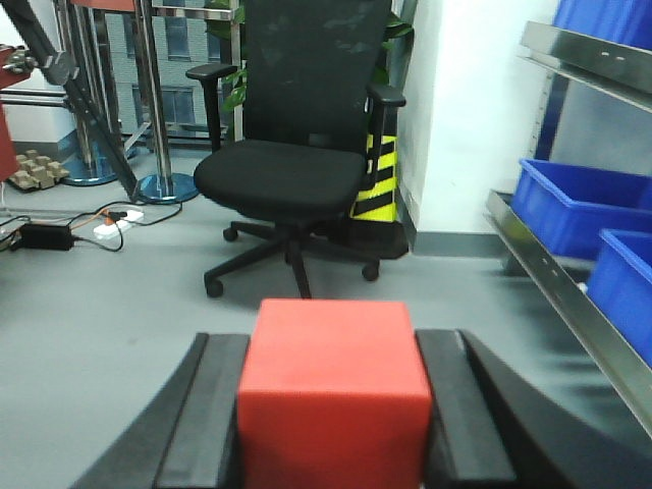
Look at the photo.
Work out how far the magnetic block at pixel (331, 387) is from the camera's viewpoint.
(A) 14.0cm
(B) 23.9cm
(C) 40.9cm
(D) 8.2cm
(D)
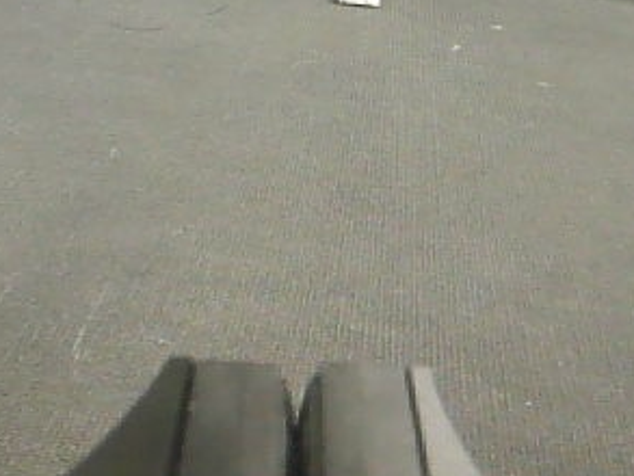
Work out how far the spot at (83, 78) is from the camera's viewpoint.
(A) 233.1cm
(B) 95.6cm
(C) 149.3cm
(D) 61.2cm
(D)
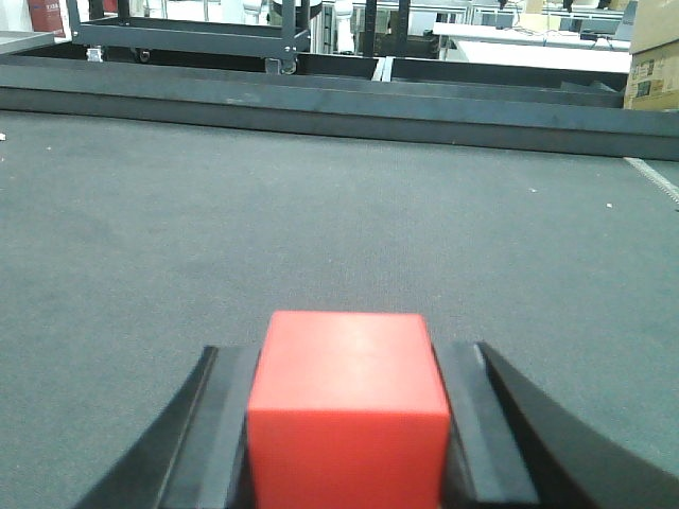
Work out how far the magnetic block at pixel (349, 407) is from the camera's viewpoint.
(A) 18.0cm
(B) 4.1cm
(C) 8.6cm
(C)
